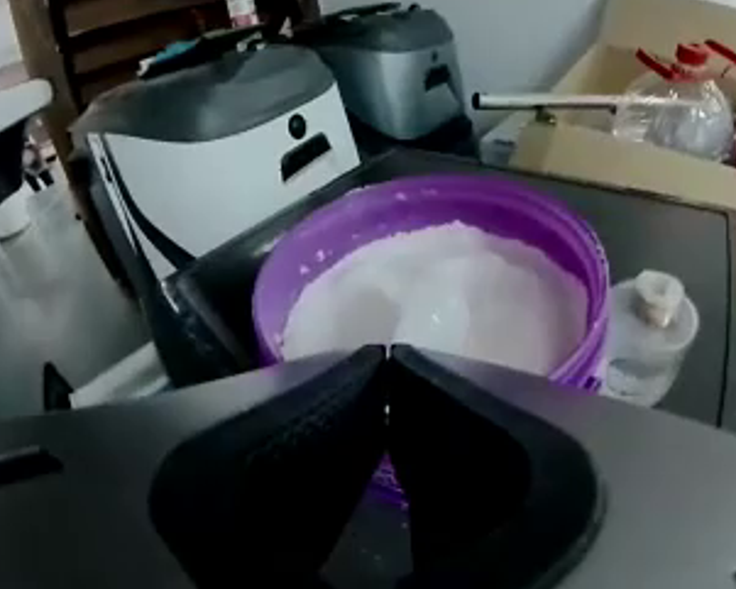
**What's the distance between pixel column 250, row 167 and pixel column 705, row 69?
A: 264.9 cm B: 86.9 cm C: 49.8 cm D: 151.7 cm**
B

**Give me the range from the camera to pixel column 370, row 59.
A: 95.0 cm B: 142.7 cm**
A

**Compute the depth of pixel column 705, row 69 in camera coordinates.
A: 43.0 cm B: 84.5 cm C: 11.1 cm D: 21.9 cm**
A

